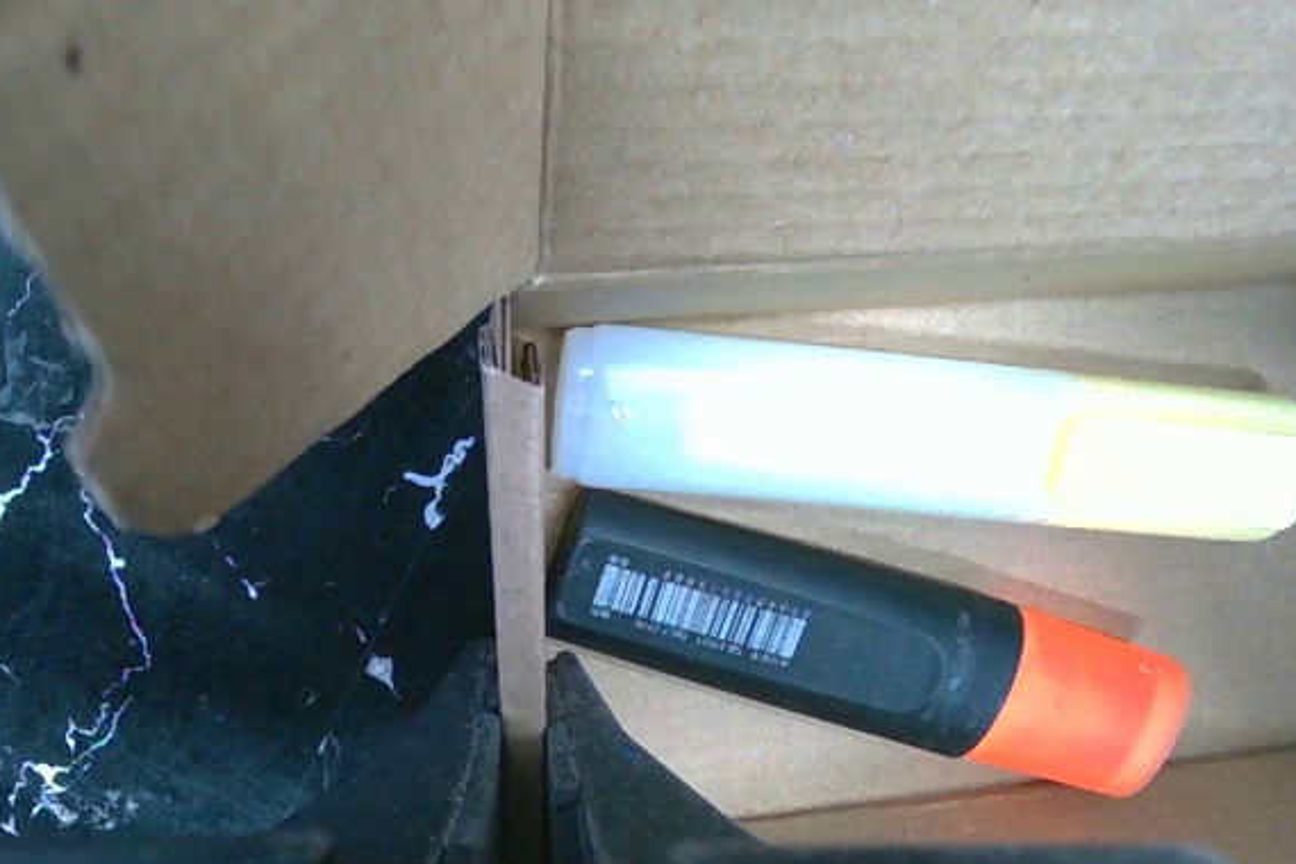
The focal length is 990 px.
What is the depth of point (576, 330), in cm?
14.2
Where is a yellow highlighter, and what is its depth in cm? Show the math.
Position in the image: (708, 414)
Edges: (930, 512), (944, 360)
Apparent size = sqrt((944 - 930)**2 + (512 - 360)**2) = 153 px
Physical size ~ 2.3 cm
Distance = focal length * physical size / apparent size = 990 * 2.3 / 153 = 14.9 cm
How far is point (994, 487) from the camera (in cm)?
14.8
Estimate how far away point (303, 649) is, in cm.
16.5
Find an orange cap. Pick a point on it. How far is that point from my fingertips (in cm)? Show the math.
Where the fingertips would meet: pixel (523, 672), depth ~ 14.9 cm
Orange cap: pixel (1083, 733), depth ~ 15.7 cm
Ahead = object depth - fingertip depth = 15.7 - 14.9 = 0.8 cm
Right of the fingertips ~ 9.0 cm
Down from the fingertips ~ 1.1 cm
Straight-line distance = sqrt(ahead**2 + right**2 + down**2) = sqrt(0.8**2 + 9.0**2 + 1.1**2) = 9.1 cm
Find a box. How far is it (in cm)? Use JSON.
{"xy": [1090, 135], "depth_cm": 14.3}
